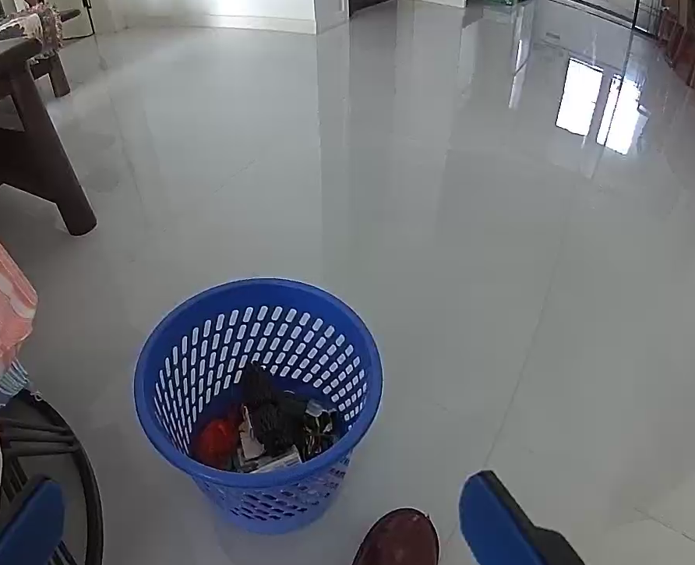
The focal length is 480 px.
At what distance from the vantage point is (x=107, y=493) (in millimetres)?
581

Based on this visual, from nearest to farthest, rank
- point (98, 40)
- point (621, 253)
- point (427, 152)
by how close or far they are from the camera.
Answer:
point (621, 253) → point (427, 152) → point (98, 40)

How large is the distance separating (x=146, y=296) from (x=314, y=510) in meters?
0.545

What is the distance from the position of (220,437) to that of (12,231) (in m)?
0.884

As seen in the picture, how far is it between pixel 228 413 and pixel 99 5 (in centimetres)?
311.6

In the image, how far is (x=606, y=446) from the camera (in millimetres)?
693

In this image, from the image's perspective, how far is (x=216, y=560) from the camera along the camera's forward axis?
0.532m

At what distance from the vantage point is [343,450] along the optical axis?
0.404 m

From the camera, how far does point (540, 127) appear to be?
1.542m

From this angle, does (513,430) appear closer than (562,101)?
Yes

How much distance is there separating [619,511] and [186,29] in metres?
2.920

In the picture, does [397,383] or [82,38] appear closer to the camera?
[397,383]

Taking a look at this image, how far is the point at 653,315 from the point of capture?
922 millimetres

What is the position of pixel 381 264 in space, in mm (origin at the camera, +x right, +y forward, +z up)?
(68, 963, 36)

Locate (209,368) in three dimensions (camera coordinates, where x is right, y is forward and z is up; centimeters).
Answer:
(-17.4, 58.6, -10.8)

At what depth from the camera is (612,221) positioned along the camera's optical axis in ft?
3.811

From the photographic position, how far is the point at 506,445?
2.261 feet

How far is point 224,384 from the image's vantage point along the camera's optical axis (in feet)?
2.026

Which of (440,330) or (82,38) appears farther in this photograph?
(82,38)

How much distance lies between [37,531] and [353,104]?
1.606 metres

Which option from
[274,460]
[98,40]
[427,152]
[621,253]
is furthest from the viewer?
[98,40]

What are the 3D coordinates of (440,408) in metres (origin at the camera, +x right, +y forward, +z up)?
(0.151, 0.731, -0.194)

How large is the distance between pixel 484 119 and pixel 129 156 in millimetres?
1142
